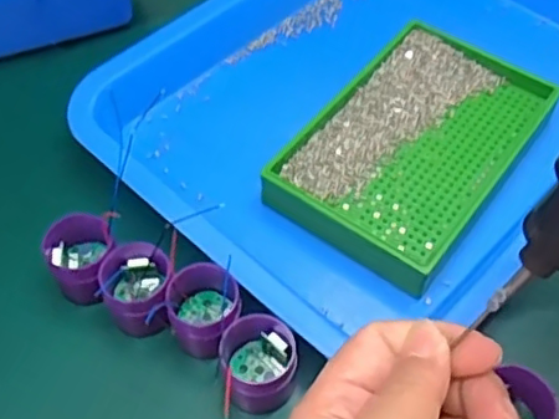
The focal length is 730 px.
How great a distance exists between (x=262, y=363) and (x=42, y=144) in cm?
18.2

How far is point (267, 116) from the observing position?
394mm

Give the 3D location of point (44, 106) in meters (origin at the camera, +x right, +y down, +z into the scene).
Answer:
(-0.131, -0.057, 0.406)

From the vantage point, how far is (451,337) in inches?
8.91

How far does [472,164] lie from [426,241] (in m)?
0.053

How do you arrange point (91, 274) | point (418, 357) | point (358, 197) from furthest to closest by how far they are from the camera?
point (358, 197) → point (91, 274) → point (418, 357)

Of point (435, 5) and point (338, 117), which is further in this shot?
point (435, 5)

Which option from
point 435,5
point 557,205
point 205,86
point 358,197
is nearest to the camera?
point 557,205

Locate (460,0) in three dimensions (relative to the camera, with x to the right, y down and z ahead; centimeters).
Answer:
(11.3, -13.1, 44.9)

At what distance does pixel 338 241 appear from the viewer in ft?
1.084

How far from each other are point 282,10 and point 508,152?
0.165 m

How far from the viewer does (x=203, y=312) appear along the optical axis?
0.311 m

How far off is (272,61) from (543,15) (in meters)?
0.168

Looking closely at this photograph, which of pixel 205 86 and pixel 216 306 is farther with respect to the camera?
pixel 205 86

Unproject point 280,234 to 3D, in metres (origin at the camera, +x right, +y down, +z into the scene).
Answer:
(0.000, 0.012, 0.349)

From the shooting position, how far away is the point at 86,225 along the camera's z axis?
32.0cm

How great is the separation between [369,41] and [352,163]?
0.113 m

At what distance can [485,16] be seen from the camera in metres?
0.442

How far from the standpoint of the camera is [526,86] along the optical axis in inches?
14.82

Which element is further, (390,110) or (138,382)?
(390,110)

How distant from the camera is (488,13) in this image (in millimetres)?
442

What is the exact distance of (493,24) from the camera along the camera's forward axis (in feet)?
1.438
